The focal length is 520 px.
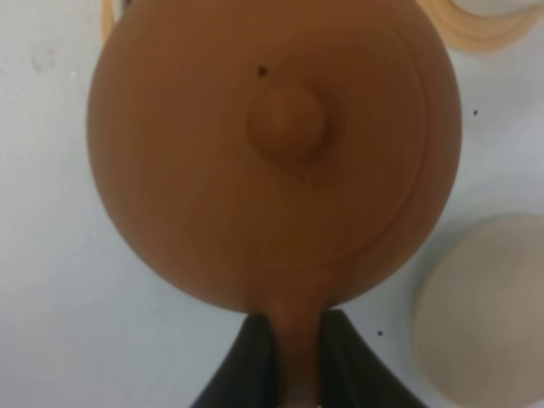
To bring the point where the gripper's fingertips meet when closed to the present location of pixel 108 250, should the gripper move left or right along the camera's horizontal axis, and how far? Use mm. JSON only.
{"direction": "left", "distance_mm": 86}

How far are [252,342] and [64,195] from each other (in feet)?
0.613

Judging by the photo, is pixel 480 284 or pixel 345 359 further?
pixel 480 284

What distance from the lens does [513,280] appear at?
0.305 meters

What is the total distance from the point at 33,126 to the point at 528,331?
0.966 feet

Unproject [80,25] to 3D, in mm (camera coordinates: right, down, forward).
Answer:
(-91, -85, 247)

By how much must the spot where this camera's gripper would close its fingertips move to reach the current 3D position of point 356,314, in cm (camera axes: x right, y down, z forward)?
(4.4, 3.2, 17.0)

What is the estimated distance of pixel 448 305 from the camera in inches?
11.75

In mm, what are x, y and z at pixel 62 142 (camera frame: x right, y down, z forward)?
(-103, -30, 254)

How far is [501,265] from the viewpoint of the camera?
0.994 ft

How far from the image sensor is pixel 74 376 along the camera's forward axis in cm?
26.2

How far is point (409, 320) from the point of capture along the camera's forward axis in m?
0.297

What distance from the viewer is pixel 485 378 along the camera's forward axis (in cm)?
30.5

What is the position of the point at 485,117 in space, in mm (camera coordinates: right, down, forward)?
(119, -49, 294)

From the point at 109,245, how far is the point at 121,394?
0.257ft

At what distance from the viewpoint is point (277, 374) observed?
109 mm

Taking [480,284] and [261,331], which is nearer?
[261,331]

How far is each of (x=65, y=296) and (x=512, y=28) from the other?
265mm

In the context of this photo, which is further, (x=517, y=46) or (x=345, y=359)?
(x=517, y=46)

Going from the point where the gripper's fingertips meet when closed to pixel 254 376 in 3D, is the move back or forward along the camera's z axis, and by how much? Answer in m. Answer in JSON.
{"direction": "back", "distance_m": 0.032}

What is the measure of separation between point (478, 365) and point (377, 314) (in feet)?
0.223

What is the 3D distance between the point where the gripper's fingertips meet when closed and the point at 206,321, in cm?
16.5

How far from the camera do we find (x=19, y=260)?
9.89 inches

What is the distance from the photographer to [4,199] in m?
0.248

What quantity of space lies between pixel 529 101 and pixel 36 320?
289 mm
